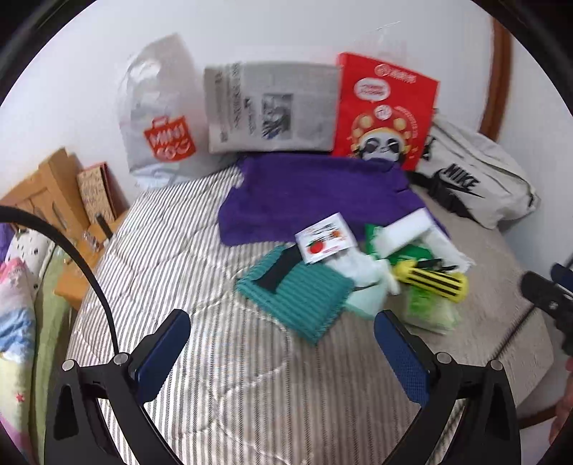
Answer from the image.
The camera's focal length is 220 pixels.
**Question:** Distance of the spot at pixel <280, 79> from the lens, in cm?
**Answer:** Its depth is about 33.5 cm.

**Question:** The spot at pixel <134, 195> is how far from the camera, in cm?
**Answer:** Estimated at 63.2 cm.

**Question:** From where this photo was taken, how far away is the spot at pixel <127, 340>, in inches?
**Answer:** Its depth is about 8.1 in.

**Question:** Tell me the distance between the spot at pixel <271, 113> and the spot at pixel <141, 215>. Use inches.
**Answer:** They're about 12.9 in apart.

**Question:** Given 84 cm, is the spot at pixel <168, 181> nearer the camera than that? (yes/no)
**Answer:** yes

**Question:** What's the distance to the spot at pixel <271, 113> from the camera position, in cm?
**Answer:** The camera is 38.4 cm from the spot at pixel <271, 113>.

